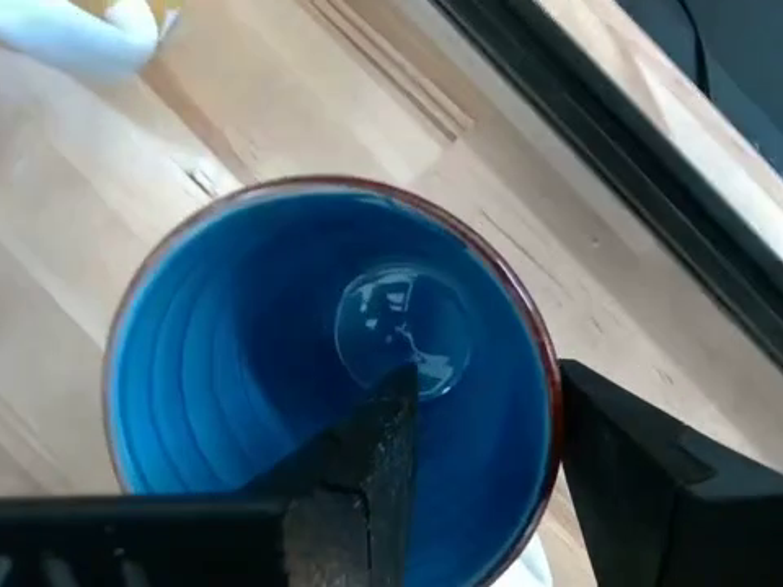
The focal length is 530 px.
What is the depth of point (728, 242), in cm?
17.3
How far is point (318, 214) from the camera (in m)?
0.108
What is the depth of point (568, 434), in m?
0.093
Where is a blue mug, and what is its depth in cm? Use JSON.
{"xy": [323, 282], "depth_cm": 14.5}
